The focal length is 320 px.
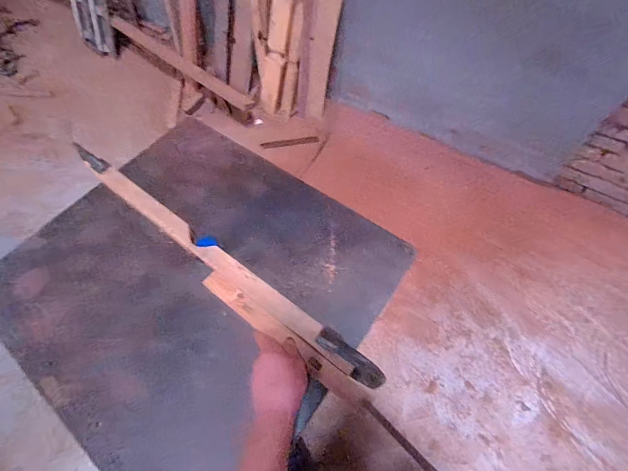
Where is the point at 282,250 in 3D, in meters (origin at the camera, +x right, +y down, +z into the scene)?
(-0.060, 0.028, 0.607)

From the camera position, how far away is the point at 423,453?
109.2 cm

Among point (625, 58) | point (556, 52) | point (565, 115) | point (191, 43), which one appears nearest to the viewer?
point (625, 58)

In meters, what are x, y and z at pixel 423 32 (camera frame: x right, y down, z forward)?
(0.465, -0.861, 1.362)

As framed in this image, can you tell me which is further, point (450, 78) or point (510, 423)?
point (450, 78)

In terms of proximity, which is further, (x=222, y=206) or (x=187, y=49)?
(x=187, y=49)

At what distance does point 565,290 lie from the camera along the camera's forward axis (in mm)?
1337

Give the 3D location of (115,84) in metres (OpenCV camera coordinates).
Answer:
(-1.302, -0.993, 2.106)

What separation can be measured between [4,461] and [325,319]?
138.8 centimetres

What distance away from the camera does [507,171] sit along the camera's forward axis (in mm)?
1595

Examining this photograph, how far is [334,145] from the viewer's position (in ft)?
5.878

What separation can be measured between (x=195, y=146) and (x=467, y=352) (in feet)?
3.952

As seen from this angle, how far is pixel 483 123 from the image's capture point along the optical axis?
1539 mm

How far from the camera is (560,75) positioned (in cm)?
120.0

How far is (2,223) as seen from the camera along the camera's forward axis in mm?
1694

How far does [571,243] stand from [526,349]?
20.59 inches

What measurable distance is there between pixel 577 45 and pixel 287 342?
1.391 m

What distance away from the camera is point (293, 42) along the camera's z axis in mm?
1546

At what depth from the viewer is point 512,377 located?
120.2 cm

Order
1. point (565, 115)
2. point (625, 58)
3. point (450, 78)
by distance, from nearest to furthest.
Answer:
point (625, 58) → point (565, 115) → point (450, 78)

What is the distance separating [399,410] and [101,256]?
1062mm

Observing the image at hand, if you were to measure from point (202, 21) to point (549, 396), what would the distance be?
2327mm

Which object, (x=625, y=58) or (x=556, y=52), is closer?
(x=625, y=58)
